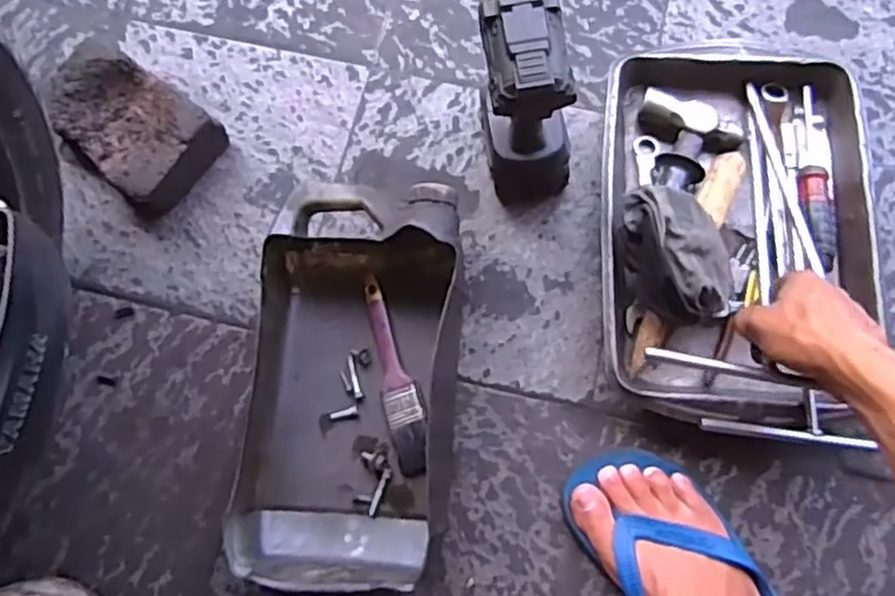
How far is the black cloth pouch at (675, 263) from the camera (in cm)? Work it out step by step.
Edge pixels: (675, 188), (675, 325)
Real size ≈ 12.2 cm
Size in pixels = 325 - 188 = 137 px
Focal length ≈ 710 px
Distance from the camera = focal length · real size / size in pixels = 710 · 12.2 / 137 = 63.2 cm
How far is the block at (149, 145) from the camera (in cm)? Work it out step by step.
Edge pixels: (63, 65), (196, 183)
Real size ≈ 18.4 cm
Size in pixels = √((196 - 63)² + (183 - 65)²) = 178 px
Distance from the camera = focal length · real size / size in pixels = 710 · 18.4 / 178 = 73.4 cm
